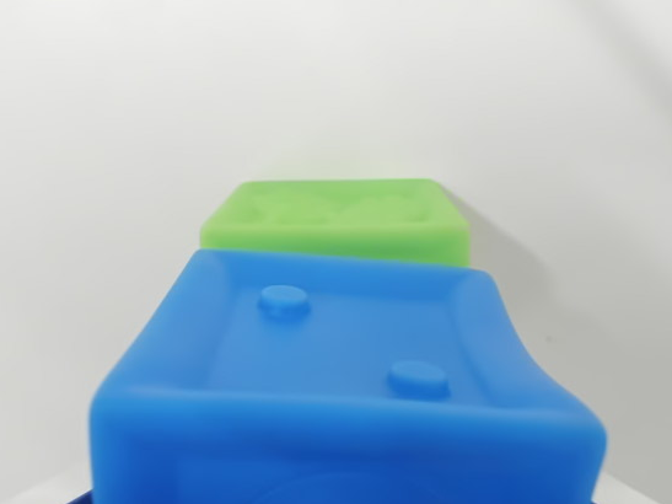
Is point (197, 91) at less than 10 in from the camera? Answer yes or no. Yes
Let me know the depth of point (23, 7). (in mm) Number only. 155
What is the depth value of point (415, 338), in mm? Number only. 86
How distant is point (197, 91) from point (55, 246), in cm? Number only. 6
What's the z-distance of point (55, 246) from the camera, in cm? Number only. 17
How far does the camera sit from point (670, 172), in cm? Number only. 16
